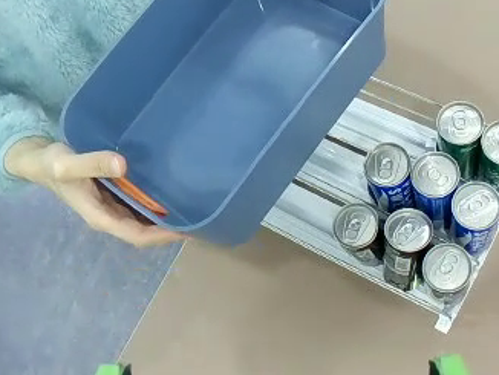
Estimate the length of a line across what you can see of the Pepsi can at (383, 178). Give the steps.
Physical span ≈ 4.4 cm
Edge pixels: (368, 180), (409, 176)
Span in the image = sqrt((409 - 368)^2 + (180 - 176)^2) = 41 px
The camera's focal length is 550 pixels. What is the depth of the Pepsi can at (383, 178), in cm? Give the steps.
Distance = focal length * physical span / span in the image = 550 * 4.4 / 41 = 59.0 cm
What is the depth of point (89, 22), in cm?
60.7
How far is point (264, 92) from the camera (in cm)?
58.0
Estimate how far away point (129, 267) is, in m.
1.822
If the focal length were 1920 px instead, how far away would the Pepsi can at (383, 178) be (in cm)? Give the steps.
Distance = focal length * physical span / span in the image = 1920 * 4.4 / 41 = 206.0 cm
